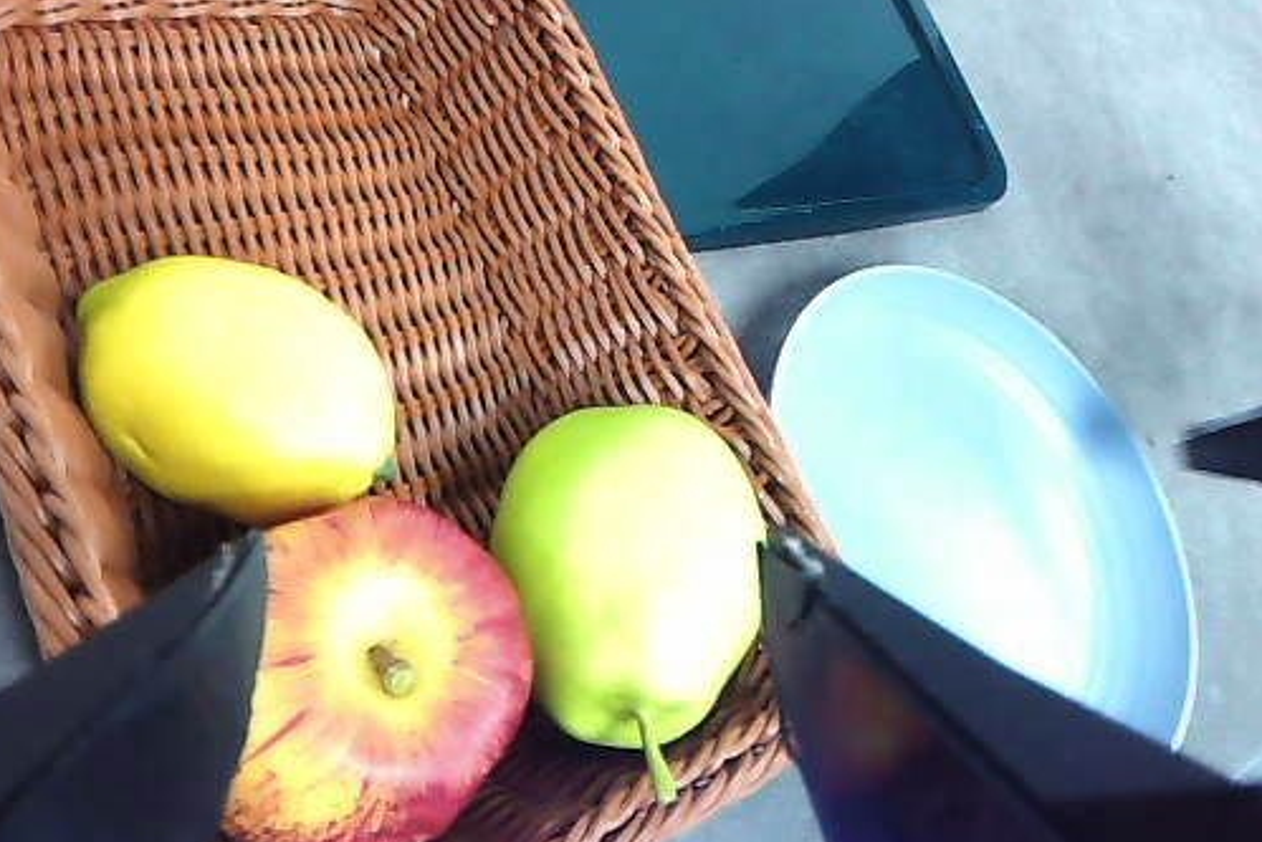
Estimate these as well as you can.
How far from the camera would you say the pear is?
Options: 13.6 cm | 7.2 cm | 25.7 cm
25.7 cm
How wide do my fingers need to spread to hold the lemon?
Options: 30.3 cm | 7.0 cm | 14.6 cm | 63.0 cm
7.0 cm
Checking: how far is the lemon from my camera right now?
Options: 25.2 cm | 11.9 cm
25.2 cm
